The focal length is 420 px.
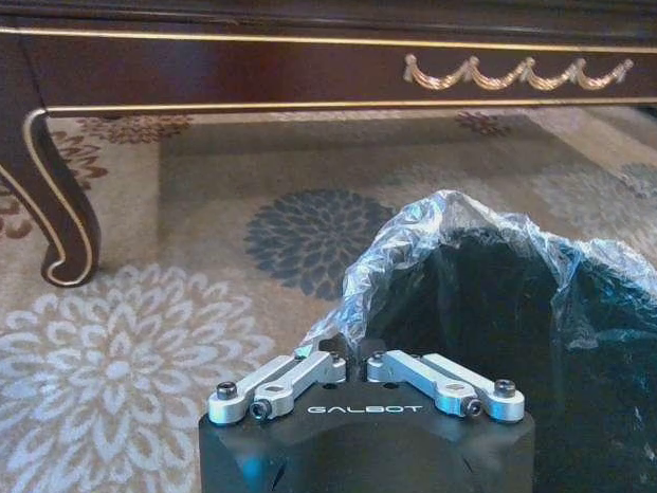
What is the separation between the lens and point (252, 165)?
1098 mm

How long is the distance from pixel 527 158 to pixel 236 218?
936mm

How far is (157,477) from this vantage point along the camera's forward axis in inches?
19.89

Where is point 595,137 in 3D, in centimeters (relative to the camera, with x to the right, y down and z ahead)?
(95.9, -39.4, 149.0)

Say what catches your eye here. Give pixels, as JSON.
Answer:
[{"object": "liner", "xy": [455, 247]}]

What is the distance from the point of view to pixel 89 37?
500 mm

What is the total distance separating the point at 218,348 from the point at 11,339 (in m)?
0.313

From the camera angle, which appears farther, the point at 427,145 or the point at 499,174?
the point at 427,145

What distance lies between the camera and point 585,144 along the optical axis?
143.0 cm

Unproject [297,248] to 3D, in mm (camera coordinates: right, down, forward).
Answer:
(-63, 4, 863)

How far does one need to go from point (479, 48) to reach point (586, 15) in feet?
0.606

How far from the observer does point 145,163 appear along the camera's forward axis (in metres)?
1.053

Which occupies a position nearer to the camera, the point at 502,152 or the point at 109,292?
the point at 109,292

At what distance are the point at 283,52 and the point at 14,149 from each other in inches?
15.18

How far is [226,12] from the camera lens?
1.719 ft

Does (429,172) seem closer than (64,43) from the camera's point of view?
No

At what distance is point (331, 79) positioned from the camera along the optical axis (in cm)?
62.1

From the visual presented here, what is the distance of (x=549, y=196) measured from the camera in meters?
1.129
